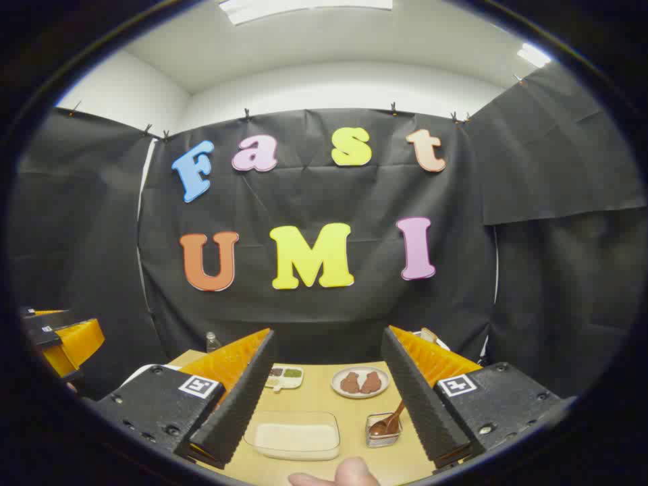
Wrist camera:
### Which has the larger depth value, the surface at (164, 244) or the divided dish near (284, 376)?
the surface at (164, 244)

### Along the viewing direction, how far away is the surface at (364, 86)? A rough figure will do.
approx. 1.22m

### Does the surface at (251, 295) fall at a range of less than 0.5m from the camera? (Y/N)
N

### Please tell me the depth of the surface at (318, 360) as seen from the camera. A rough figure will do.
approx. 0.91m

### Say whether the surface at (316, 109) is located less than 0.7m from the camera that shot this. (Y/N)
N

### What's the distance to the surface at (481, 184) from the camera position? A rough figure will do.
approx. 0.98m

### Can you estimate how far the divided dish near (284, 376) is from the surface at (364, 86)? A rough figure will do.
approx. 2.05m

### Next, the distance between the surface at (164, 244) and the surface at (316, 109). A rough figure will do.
approx. 1.20m

